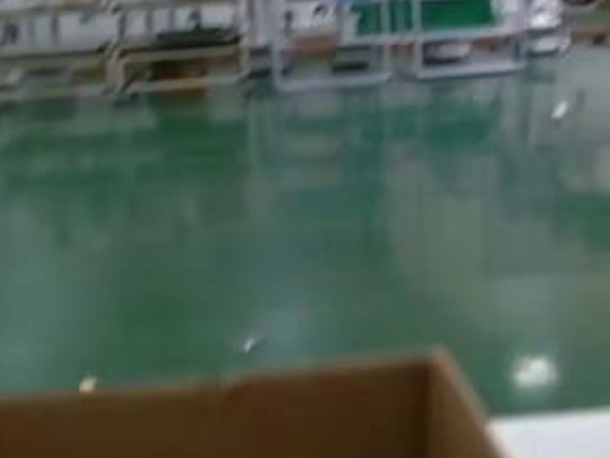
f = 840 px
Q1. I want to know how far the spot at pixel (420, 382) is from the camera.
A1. Depth: 0.42 m.

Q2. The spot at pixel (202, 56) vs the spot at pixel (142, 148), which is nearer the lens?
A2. The spot at pixel (142, 148) is closest.

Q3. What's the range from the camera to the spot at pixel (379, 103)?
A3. The depth is 5.74 m.

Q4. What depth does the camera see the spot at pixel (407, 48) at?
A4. 6.51 m.

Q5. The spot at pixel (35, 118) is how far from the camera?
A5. It's 5.86 m away.

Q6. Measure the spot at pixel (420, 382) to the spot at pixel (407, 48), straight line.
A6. About 6.31 m apart.

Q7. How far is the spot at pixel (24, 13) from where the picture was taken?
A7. Estimated at 6.05 m.

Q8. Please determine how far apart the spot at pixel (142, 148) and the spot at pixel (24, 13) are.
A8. Best guess: 1.89 m.

